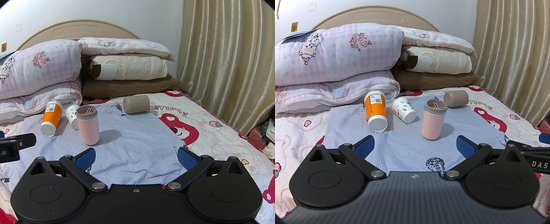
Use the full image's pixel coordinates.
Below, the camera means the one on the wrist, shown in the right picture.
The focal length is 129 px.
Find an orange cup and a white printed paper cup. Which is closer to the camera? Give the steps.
Orange cup: pixel (376, 111), depth ≈ 38.1 cm
White printed paper cup: pixel (404, 112), depth ≈ 43.0 cm
Comparison: 38.1 < 43.0
Answer: orange cup
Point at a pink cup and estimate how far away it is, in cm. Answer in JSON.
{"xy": [433, 121], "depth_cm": 34.9}
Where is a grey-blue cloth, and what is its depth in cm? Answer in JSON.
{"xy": [405, 147], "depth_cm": 35.1}
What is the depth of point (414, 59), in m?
0.64
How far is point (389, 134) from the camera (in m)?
0.39
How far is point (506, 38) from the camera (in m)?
0.86
